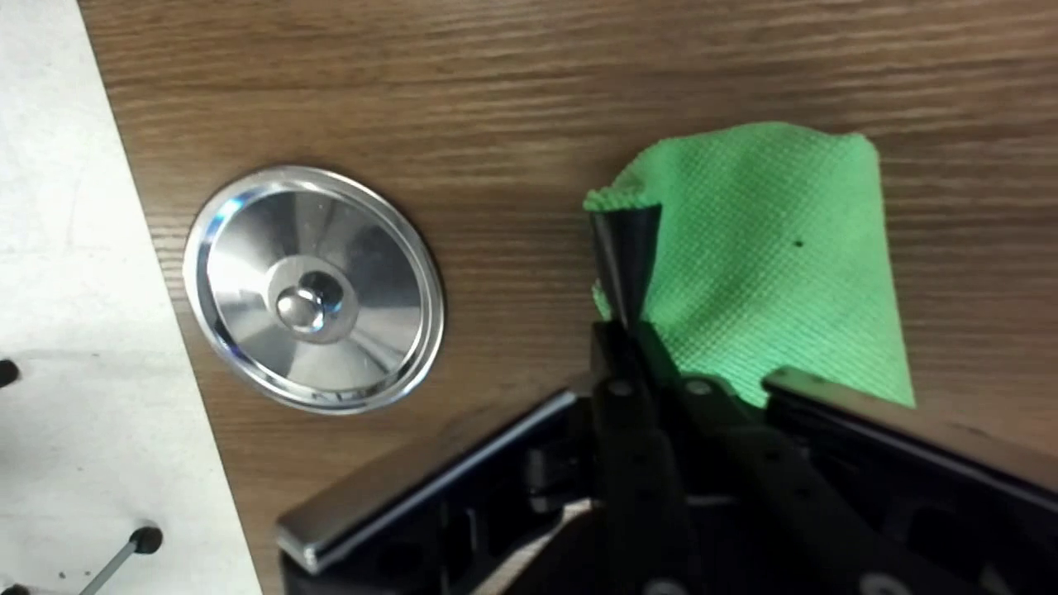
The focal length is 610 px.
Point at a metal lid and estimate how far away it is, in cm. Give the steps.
Location: (314, 282)
Endpoints: (207, 202), (424, 376)
Apparent size = sqrt((424 - 207)^2 + (376 - 202)^2) = 278 px
Physical size ≈ 10.5 cm
Distance from the camera = focal length * physical size / apparent size = 610 * 10.5 / 278 = 23.0 cm
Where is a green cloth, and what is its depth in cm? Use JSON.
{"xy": [769, 298], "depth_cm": 16.7}
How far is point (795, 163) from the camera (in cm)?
16.6
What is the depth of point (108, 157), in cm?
107.7
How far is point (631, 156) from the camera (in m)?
0.20
